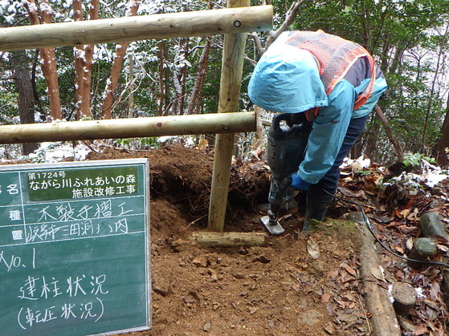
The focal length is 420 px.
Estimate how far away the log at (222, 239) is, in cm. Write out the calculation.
Endpoints: (188, 239), (266, 240)
Actual span ≈ 40.7 cm
Apparent span = sqrt((266 - 188)^2 + (240 - 239)^2) = 78 px
Distance from the camera = focal length * actual span / apparent span = 420 * 40.7 / 78 = 219.2 cm
